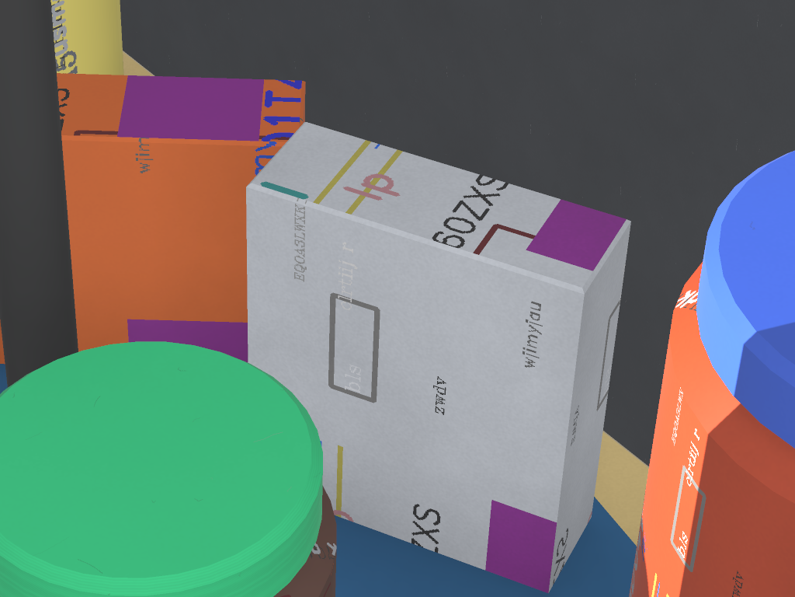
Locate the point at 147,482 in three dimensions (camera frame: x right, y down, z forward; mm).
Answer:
(-42, 31, 355)

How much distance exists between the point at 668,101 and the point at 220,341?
0.438 metres

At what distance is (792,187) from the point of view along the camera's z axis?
0.358m

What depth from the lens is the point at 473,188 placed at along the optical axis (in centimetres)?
44.3

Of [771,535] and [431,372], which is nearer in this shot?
[771,535]

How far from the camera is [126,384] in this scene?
1.225ft

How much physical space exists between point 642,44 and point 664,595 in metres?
0.574

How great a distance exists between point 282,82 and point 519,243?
0.325 ft

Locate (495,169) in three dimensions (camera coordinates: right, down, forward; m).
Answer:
(0.048, -0.063, 1.041)

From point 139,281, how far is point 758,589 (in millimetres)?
212

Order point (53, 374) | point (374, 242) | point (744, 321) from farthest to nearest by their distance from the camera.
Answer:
point (374, 242) > point (53, 374) > point (744, 321)

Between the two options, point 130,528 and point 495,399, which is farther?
point 495,399

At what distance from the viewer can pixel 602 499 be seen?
49.9cm

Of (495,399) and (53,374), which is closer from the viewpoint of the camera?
(53,374)

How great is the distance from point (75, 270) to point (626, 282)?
20.44 inches

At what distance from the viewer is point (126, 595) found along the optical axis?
1.108 feet

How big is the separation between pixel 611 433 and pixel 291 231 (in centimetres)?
62.6

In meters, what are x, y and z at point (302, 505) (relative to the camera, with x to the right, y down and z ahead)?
(-0.016, 0.035, 0.353)

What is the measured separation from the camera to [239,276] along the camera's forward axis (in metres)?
0.509

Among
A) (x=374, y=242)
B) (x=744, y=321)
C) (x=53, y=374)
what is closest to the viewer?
(x=744, y=321)

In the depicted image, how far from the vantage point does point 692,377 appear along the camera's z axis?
34.7 centimetres

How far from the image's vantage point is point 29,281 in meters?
0.389

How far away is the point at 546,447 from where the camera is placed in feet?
1.470
